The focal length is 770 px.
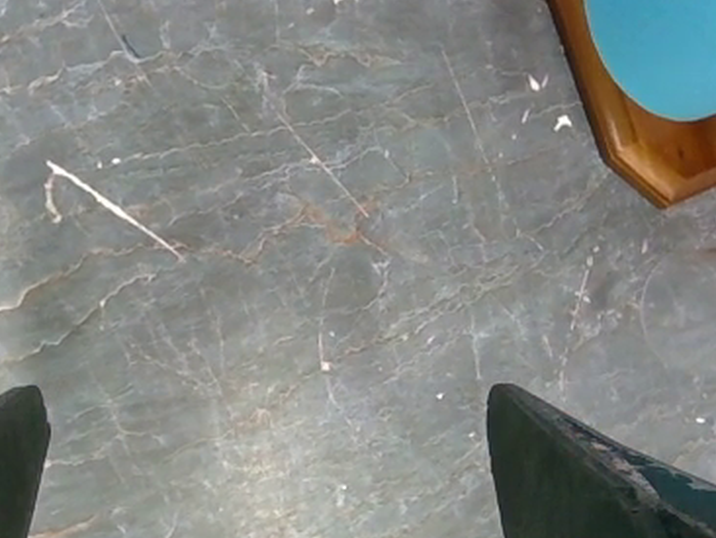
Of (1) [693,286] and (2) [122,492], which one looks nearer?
(2) [122,492]

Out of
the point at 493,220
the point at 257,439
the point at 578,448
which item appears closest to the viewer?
the point at 578,448

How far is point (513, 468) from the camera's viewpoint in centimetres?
13.2

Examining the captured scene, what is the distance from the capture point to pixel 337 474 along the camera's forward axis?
346mm

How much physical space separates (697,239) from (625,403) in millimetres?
101

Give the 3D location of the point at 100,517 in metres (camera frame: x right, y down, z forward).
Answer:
(-0.107, 0.103, 0.303)

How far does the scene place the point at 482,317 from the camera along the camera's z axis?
1.249ft

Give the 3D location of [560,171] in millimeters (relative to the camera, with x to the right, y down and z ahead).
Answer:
(102, -49, 404)

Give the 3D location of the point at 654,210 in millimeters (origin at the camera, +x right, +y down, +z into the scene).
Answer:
(157, -31, 426)

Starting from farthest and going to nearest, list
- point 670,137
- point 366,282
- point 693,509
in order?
point 670,137, point 366,282, point 693,509

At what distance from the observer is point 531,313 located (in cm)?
39.2

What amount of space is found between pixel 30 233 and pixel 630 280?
30.1 cm

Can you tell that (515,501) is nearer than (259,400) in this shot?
Yes

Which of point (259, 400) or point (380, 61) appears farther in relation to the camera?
point (380, 61)

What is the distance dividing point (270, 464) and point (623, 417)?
19.3 cm

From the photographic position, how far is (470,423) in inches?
14.75

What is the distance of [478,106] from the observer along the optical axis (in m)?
0.386

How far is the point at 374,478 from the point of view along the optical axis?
13.89 inches

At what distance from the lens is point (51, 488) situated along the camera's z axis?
296 mm

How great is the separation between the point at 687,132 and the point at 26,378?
346 mm

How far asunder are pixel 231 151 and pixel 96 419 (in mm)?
129

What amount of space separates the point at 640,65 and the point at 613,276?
161mm

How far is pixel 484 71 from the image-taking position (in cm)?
38.9
